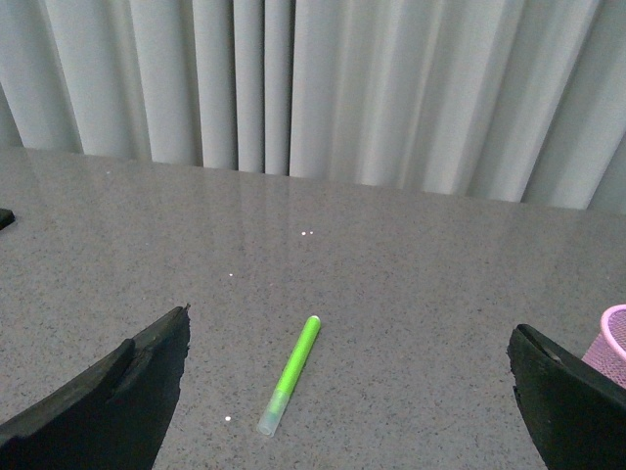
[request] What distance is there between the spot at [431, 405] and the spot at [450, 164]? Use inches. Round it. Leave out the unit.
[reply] 18
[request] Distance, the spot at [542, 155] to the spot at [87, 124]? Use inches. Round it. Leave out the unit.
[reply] 33
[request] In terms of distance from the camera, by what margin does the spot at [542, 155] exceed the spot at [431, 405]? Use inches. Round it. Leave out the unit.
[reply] 13
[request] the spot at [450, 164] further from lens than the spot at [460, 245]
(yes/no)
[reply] Yes
